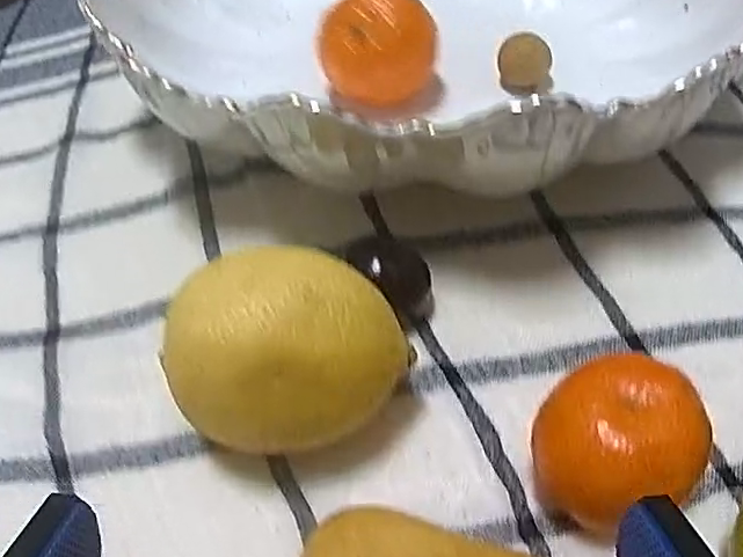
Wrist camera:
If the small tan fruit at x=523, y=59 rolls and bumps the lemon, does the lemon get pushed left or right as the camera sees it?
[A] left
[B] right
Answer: A
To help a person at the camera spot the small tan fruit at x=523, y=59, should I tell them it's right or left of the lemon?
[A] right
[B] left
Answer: A
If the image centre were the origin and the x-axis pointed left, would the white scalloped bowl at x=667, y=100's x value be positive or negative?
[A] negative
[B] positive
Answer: A
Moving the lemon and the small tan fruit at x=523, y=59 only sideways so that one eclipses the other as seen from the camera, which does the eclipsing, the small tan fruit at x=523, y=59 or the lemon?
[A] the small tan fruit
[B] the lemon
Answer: B
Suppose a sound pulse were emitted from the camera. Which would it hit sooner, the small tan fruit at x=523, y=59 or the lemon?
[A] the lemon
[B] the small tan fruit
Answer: A
